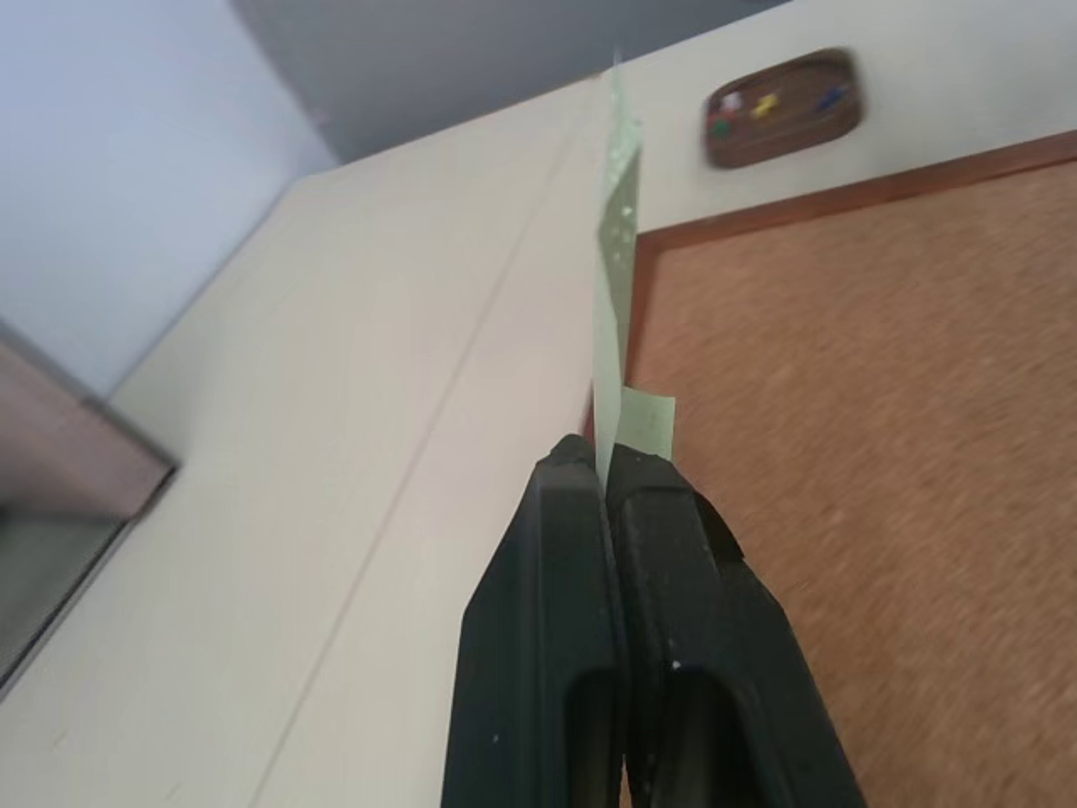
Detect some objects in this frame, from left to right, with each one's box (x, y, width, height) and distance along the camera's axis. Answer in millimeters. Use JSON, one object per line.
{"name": "cork board", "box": [629, 163, 448, 643], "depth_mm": 224}
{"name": "brown wooden tray", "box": [703, 49, 160, 119], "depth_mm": 377}

